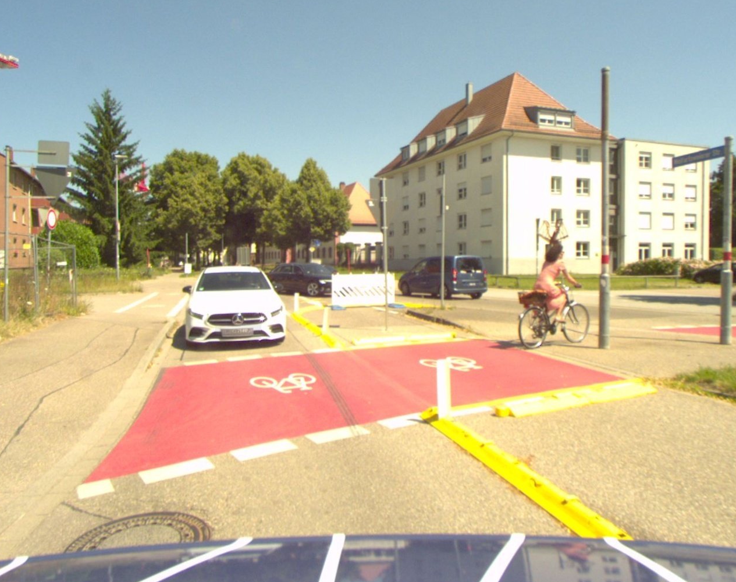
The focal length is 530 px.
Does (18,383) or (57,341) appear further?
(57,341)

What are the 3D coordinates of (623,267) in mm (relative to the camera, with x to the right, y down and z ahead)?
(20475, -1976, 44136)

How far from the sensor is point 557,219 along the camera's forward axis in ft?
148

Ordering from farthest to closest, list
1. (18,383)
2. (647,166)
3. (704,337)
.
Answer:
(647,166) → (704,337) → (18,383)

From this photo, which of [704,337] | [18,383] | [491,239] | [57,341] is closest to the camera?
[18,383]

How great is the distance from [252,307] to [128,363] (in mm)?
2225

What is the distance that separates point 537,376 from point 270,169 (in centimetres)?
6508

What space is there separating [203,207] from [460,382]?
64729mm

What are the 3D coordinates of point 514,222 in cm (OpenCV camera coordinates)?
(1161, -564, 4335)

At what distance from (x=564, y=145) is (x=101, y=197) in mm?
42261

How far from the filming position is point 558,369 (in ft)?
26.0

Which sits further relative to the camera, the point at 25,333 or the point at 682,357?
the point at 25,333

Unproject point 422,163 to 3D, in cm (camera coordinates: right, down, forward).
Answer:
(543, -1334, 5540)

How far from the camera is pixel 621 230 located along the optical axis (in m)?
48.7

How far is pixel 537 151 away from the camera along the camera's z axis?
4385 centimetres

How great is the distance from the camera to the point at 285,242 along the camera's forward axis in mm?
58917

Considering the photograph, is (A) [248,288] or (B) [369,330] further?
(B) [369,330]

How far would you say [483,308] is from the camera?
1782cm

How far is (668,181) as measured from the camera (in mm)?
49811

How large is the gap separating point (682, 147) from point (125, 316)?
51892mm

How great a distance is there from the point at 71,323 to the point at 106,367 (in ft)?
19.0

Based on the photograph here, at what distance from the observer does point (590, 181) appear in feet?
152

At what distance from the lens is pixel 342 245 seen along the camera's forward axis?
257 ft
